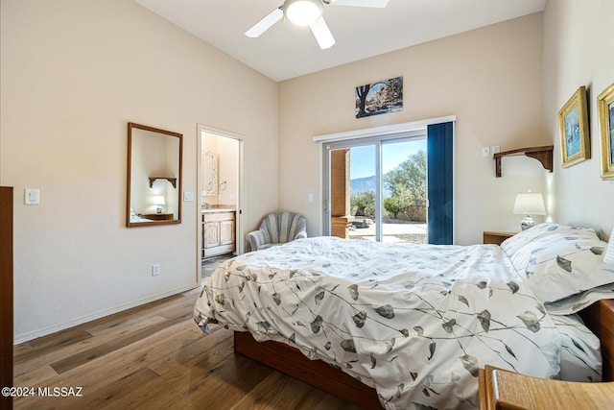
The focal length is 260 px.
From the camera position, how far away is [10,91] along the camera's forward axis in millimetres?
2039

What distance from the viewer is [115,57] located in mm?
2643

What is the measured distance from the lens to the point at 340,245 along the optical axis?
2.56 metres

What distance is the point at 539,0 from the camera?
271 centimetres

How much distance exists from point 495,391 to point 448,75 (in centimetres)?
370

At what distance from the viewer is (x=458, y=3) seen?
277 centimetres

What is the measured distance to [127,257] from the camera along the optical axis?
2.77 m

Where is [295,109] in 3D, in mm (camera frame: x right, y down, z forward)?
(-191, -1642, 4578)

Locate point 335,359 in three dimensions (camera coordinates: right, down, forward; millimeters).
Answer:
(147, 800, 1371)

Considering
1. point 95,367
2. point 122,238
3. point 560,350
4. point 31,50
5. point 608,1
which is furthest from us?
point 122,238

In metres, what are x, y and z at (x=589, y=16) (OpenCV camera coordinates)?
(1.78, -1.18, 1.67)

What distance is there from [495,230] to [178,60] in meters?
4.29

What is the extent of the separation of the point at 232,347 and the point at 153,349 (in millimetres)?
591

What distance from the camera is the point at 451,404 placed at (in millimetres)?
1045

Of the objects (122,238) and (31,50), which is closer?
(31,50)

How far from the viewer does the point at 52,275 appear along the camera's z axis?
2264mm

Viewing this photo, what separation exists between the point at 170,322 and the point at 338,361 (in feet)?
6.05

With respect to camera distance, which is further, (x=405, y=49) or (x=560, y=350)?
(x=405, y=49)

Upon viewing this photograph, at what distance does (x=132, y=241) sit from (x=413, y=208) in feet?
11.5

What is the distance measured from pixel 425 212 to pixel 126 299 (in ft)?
12.2

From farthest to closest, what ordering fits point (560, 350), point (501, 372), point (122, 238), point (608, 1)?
point (122, 238)
point (608, 1)
point (560, 350)
point (501, 372)

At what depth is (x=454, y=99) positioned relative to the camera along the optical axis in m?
3.35
